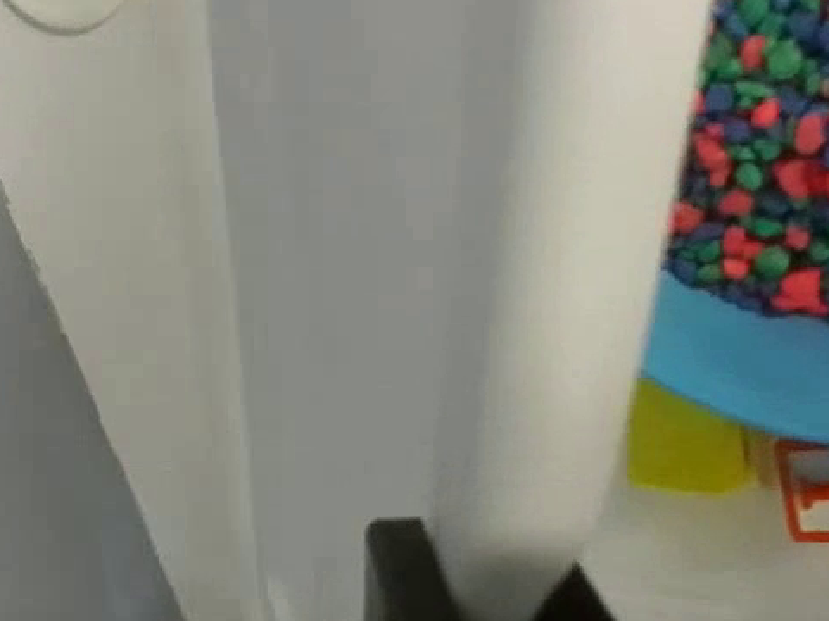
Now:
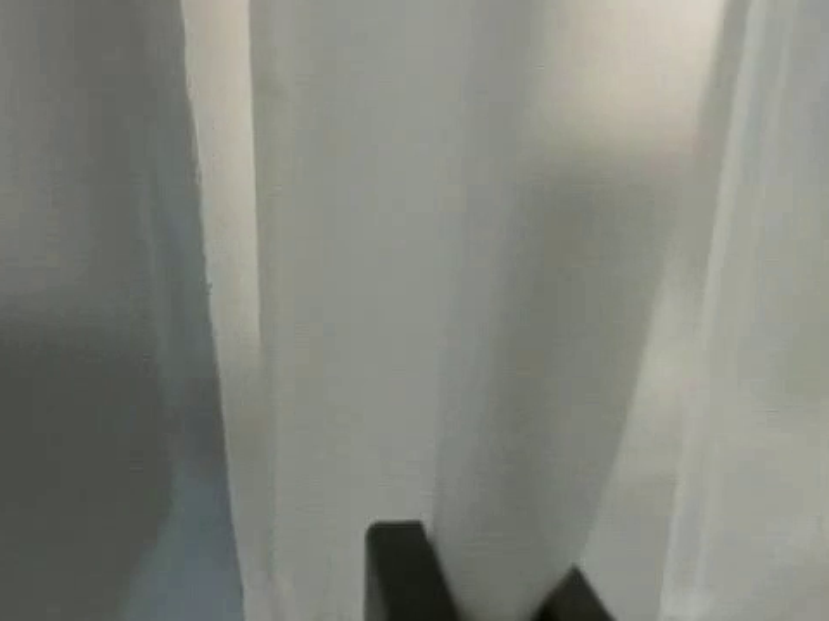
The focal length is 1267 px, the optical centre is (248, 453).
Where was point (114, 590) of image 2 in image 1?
out of view
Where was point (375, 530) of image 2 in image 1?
on the gripper
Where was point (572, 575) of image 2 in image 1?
on the gripper
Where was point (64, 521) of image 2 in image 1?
out of view
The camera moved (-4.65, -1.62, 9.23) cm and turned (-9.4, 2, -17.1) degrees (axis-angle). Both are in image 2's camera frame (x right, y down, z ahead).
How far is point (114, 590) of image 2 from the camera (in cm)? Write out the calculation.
Same point in image 1: out of view, so can't triangulate
Estimated depth ~ 43.8 cm
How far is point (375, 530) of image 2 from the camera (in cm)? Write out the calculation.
Same point in image 1: it moves with the camera, so can't triangulate
Estimated depth ~ 16.5 cm
